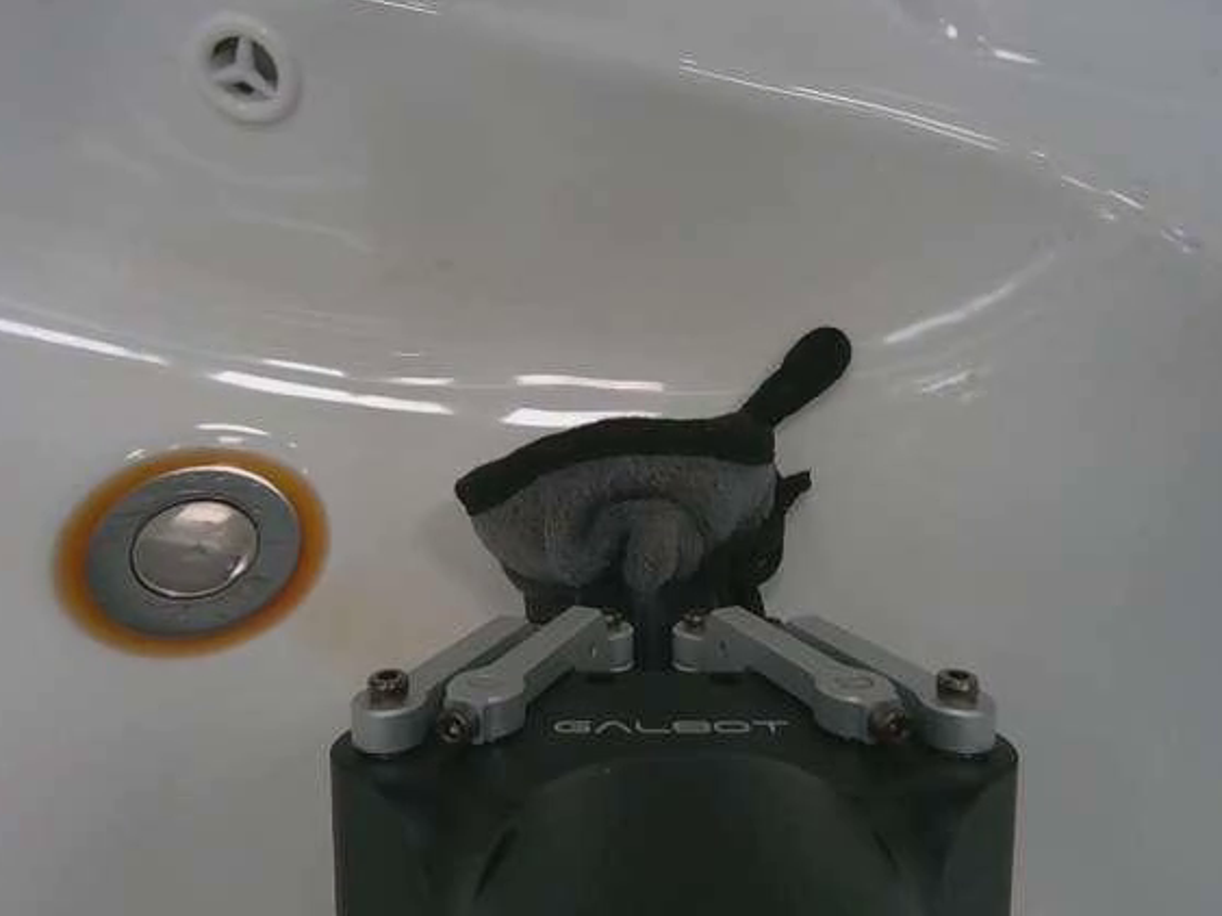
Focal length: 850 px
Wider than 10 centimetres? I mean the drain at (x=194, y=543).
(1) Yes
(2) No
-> (2)
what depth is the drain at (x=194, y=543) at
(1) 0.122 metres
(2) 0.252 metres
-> (2)
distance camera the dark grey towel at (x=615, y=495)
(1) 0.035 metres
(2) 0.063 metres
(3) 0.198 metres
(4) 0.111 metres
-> (3)
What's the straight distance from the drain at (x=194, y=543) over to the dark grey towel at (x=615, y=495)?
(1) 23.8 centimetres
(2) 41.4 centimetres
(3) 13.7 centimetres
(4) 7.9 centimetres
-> (3)
